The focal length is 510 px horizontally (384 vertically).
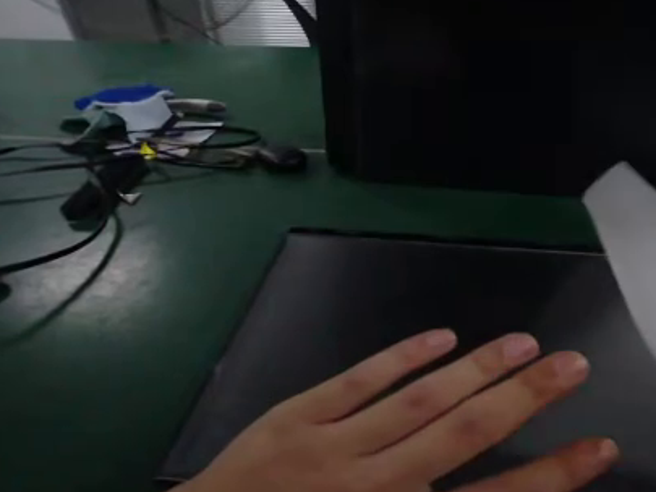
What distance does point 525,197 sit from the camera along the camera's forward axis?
44.9cm

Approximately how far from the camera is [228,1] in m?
2.546

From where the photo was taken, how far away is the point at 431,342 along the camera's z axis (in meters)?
0.209

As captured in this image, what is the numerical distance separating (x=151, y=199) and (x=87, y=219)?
71mm

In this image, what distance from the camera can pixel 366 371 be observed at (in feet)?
0.672

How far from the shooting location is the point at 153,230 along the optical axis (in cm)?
47.9

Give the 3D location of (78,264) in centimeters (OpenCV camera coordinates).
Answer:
(-19.9, 1.8, 43.5)

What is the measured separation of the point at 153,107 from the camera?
65.2cm

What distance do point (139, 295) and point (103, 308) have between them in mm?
26

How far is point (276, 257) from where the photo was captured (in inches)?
16.81

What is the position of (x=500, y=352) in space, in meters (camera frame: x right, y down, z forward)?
(0.068, 0.055, 0.199)

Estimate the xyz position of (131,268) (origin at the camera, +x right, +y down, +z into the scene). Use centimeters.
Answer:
(-15.6, 2.2, 43.0)

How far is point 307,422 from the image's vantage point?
7.98 inches

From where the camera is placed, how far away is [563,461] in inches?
7.41
